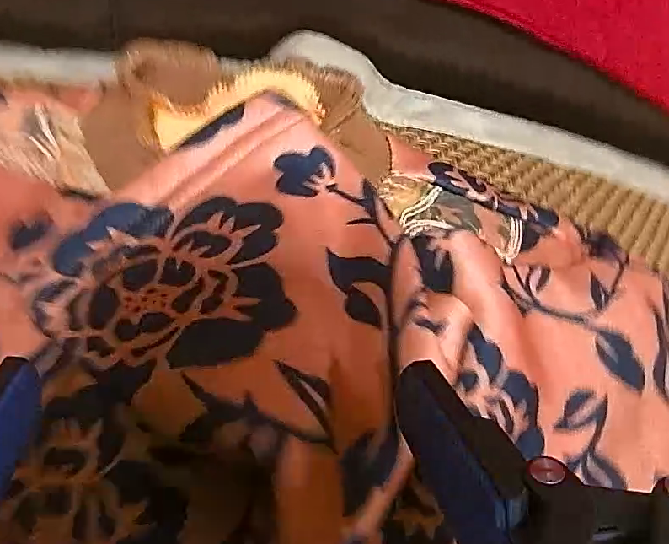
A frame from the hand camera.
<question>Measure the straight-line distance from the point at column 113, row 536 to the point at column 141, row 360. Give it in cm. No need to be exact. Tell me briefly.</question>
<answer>About 5 cm apart.</answer>
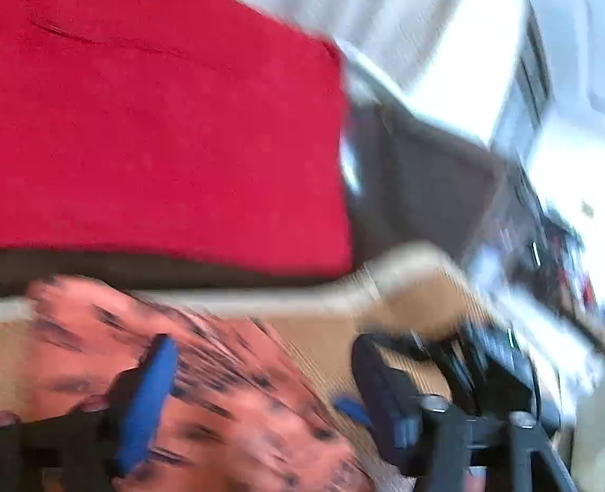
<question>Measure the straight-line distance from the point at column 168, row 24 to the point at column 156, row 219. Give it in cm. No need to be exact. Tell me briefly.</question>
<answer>About 32 cm apart.</answer>
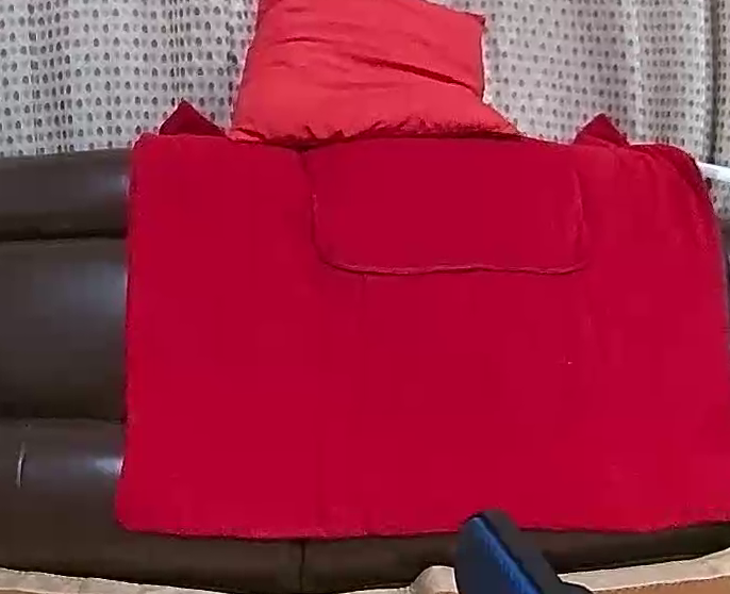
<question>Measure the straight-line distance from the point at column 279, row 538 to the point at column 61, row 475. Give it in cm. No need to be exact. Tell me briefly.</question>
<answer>About 25 cm apart.</answer>
